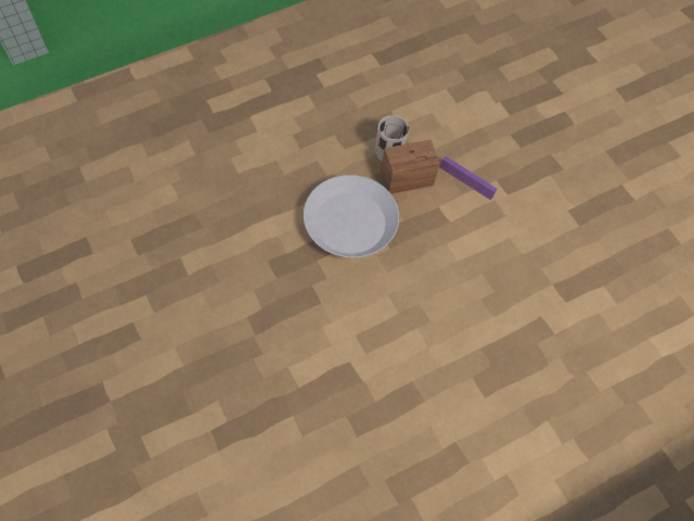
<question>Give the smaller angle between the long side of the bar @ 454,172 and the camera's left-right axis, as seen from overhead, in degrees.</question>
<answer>approx. 38°</answer>
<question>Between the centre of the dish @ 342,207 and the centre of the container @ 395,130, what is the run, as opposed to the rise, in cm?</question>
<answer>approx. 16 cm</answer>
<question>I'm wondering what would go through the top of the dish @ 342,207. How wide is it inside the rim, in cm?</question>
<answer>approx. 15 cm</answer>
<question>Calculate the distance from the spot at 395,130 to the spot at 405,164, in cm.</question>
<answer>approx. 10 cm</answer>
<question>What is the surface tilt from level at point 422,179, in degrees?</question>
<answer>approx. 90°</answer>
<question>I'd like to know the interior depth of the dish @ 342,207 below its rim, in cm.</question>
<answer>approx. 2 cm</answer>
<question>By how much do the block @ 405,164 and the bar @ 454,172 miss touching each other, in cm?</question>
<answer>approx. 2 cm</answer>
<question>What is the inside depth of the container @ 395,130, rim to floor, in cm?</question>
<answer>approx. 6 cm</answer>
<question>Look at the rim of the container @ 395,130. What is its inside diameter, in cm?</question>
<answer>approx. 5 cm</answer>
